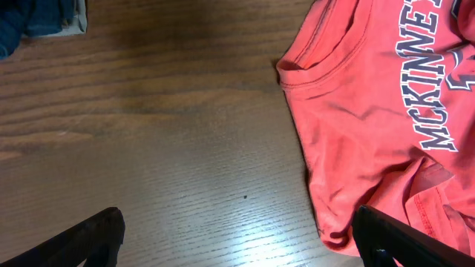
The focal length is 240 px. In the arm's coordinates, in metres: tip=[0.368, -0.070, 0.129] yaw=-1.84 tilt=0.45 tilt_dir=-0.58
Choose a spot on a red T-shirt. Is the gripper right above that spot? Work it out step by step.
Red T-shirt: at (376, 64)
Going straight down, the gripper lands at: (216, 164)
Offset right in the picture ≈ 0.163 m
Offset up in the picture ≈ 0.102 m
Picture right, in the arm's axes = (cos(yaw), sin(yaw)) = (cos(-1.84), sin(-1.84)) = (-0.266, -0.964)
Picture up, in the arm's axes = (-sin(yaw), cos(yaw)) = (0.964, -0.266)
Move = offset right × picture right + offset up × picture up = 0.163 × (-0.266, -0.964) + 0.102 × (0.964, -0.266) = (0.055, -0.184) m
New position = tip + move = (0.368, -0.070) + (0.055, -0.184) = (0.423, -0.254) m
Length of the move = √(0.055² + (-0.184)²) = 0.192 m
Lined up (within 0.02 m)? 0.192 ≥ 0.02, so no
